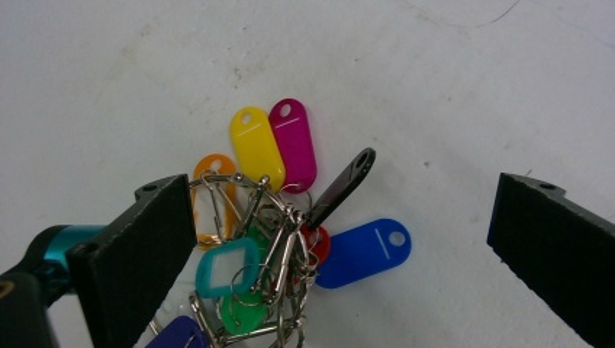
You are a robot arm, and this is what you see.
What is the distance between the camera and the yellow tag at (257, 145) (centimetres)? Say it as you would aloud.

Sixteen centimetres.

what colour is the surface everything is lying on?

white or light grey

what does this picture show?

it shows a gripper over a tangled pile of colourful key tags and metal clips on a pale surface.

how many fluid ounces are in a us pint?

16 fluid ounces

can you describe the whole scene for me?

a bunch of colourful plastic tags with metal rings and clips is piled up on a plain, whitish surface with a few specks on it. black gripper fingers stick in from the left and right sides of the view.

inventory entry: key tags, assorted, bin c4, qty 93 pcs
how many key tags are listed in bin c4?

there are 93 pcs listed.

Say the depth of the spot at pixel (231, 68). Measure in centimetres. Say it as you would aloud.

Seventeen centimetres.

